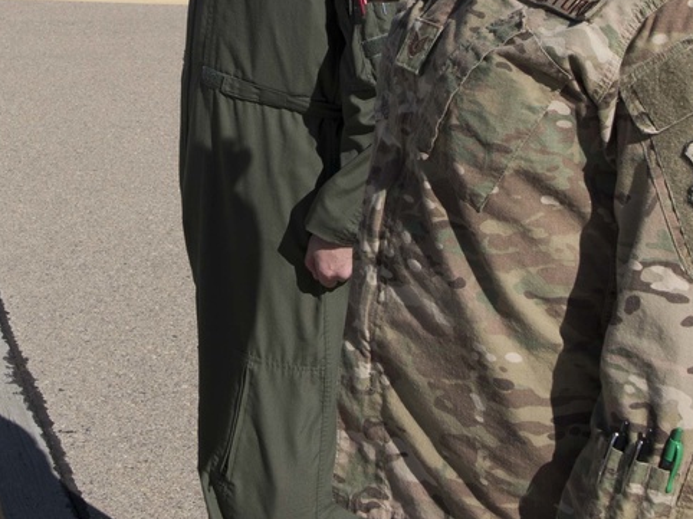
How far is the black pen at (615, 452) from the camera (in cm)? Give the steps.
Edges: (622, 423), (622, 489)
Actual size parallel to the image plane ≈ 7.1 cm
Size in the image = 489 − 423 = 66 px
Focal length ≈ 1640 px
Depth = focal length × actual size / size in the image = 1640 × 7.1 / 66 = 176.4 cm
